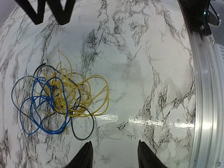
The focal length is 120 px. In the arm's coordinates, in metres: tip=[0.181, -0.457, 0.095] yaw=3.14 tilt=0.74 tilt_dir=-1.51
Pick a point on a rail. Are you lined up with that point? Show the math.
Rail: at (206, 105)
Spot straight below the gripper: (118, 137)
Gap right in the picture ≈ 0.166 m
Gap up in the picture ≈ 0.039 m
Picture right, in the arm's axes = (cos(yaw), sin(yaw)) = (cos(3.14), sin(3.14)) = (-1.000, 0.002)
Picture up, in the arm's axes = (-sin(yaw), cos(yaw)) = (-0.002, -1.000)
Move = gap right * picture right + gap up * picture up = 0.166 * (-1.000, 0.002) + 0.039 * (-0.002, -1.000) = (-0.166, -0.039) m
Target = tip + move = (0.181, -0.457) + (-0.166, -0.039) = (0.015, -0.496) m
Length of the move = sqrt((-0.166)^2 + (-0.039)^2) = 0.171 m
Lined up (within 0.02 m)? 0.171 >= 0.02, so no
